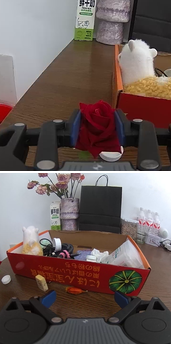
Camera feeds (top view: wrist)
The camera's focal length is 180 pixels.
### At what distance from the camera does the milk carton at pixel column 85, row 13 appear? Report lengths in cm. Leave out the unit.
63.7

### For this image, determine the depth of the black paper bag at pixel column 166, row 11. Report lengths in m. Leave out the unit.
0.568

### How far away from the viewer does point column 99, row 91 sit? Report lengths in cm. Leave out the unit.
35.3

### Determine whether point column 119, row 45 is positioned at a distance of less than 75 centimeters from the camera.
yes

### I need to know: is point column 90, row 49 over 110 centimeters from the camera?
no

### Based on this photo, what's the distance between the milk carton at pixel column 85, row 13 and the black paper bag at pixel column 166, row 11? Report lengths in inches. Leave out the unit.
12.2

